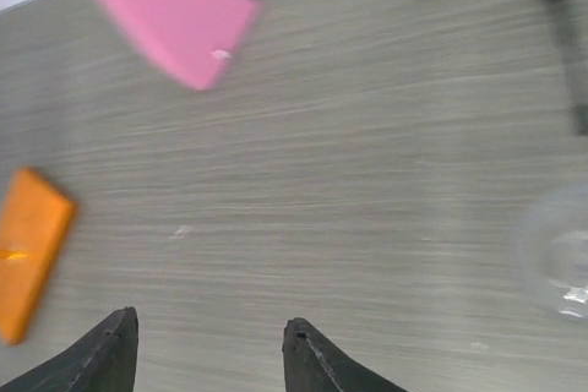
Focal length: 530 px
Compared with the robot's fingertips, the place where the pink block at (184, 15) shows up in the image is higher.
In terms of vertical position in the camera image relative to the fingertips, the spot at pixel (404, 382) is further down.
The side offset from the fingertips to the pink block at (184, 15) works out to 3cm left.
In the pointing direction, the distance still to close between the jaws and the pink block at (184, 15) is 41cm.
